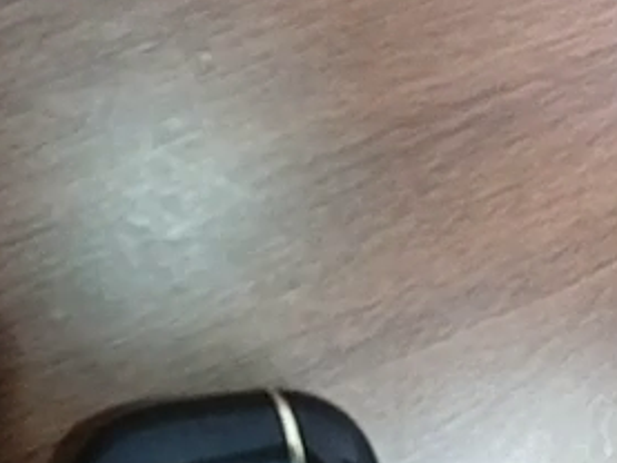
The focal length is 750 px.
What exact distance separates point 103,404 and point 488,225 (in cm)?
7.0

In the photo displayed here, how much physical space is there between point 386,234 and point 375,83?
25mm

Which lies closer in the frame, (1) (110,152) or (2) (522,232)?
(1) (110,152)

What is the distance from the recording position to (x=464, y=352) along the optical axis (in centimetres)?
12.4

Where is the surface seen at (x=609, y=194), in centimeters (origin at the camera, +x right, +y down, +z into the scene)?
(5.9, -0.7, 13.9)

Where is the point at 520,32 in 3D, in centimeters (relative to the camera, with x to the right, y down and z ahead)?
(4.0, -3.7, 13.4)

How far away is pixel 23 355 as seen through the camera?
0.324ft

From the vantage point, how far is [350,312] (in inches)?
4.60

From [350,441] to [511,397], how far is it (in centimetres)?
4.3

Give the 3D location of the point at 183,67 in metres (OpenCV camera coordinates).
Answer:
(-0.019, -0.025, 0.111)

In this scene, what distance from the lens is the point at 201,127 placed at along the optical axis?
11.1 cm

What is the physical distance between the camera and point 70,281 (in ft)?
0.34

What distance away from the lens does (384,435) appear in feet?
0.38

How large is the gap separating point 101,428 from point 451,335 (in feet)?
0.20

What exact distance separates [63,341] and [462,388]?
0.214ft

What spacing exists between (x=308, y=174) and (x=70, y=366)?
0.05 m

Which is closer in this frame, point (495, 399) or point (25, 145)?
point (25, 145)

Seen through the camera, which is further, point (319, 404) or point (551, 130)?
point (551, 130)

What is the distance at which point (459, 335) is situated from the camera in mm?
123

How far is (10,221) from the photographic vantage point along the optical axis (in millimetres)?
100

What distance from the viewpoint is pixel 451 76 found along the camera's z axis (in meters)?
0.13
